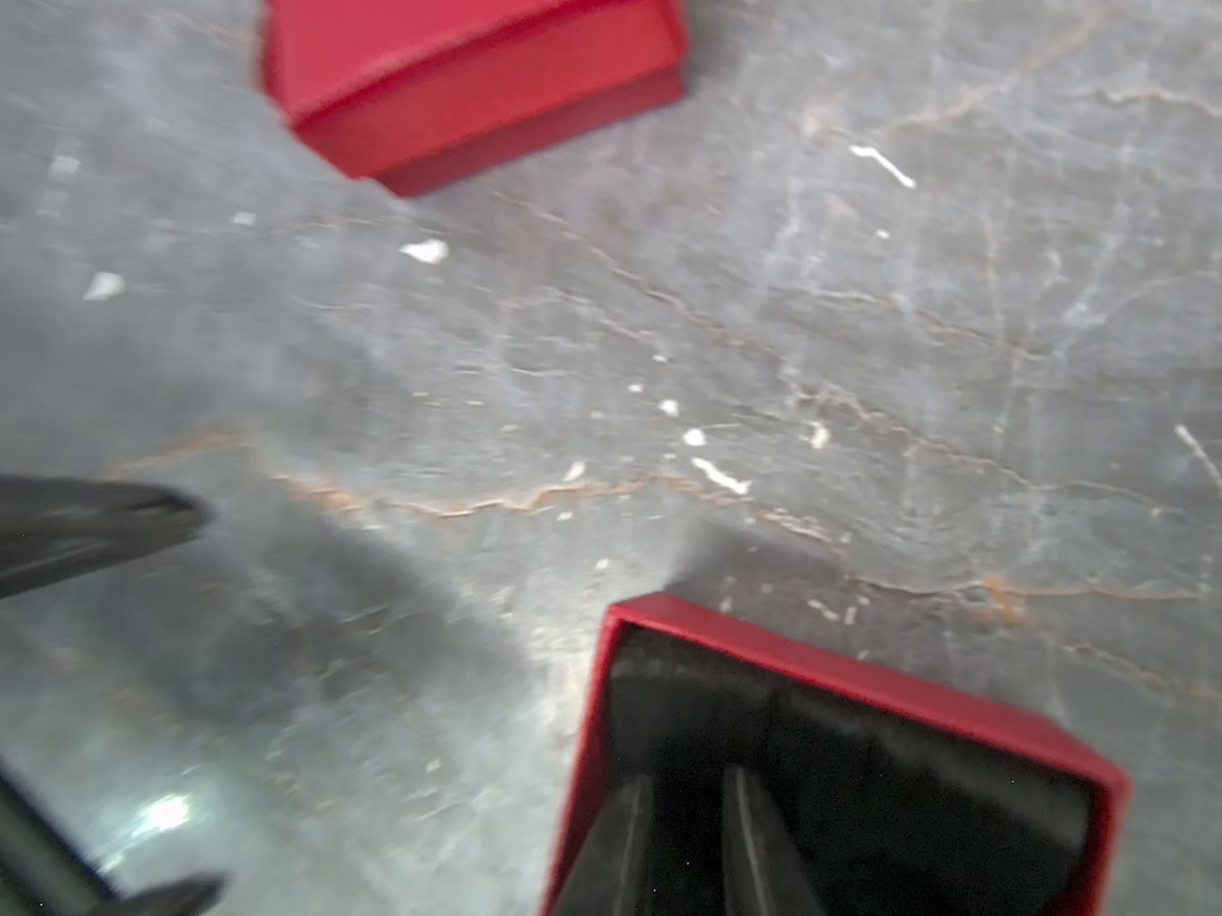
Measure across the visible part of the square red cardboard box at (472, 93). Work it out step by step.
True size ≈ 9.0 cm
Edge pixels: (266, 93), (682, 93)
Apparent size = 682 - 266 = 416 px
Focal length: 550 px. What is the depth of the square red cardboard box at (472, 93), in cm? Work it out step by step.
Depth = focal length × true size / apparent size = 550 × 9.0 / 416 = 11.9 cm
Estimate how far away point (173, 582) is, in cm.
15.9
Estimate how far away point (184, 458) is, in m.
0.161
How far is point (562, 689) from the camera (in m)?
0.130
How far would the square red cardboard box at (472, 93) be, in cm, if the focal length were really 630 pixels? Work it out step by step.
Depth = focal length × true size / apparent size = 630 × 9.0 / 416 = 13.6 cm
